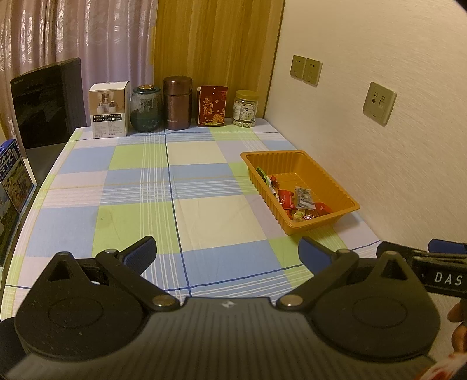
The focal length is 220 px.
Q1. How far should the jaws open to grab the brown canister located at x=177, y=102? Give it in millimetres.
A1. Around 106 millimetres across.

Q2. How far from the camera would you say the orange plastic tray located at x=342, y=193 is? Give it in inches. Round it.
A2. Close to 19 inches.

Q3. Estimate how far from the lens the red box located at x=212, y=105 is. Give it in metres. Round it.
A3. 0.79 metres from the camera.

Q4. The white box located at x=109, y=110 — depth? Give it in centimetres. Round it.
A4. 64 centimetres.

